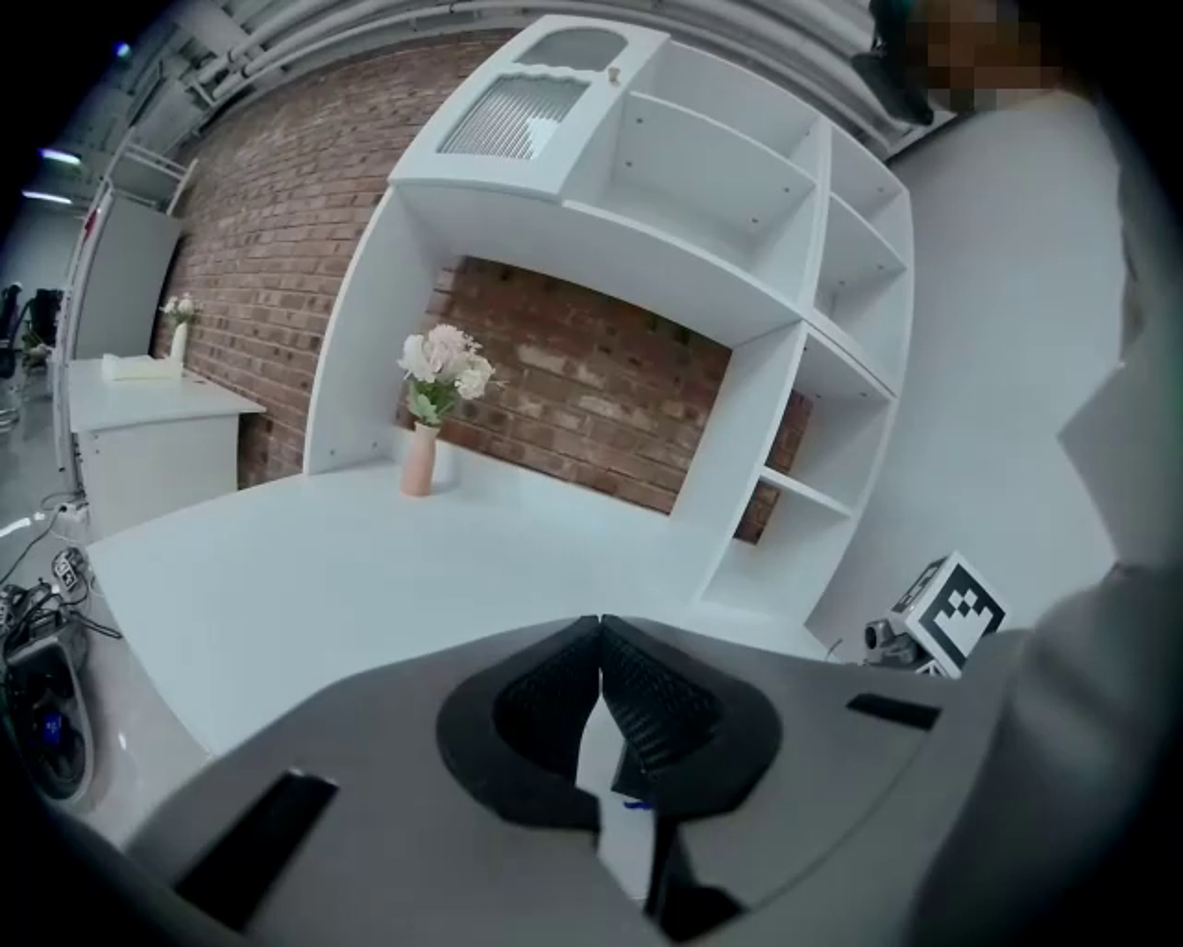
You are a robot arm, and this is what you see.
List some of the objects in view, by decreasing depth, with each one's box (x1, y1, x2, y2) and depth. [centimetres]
- pink vase: [401, 422, 438, 498]; 45.2 cm
- white flower bouquet: [397, 324, 494, 427]; 35.8 cm

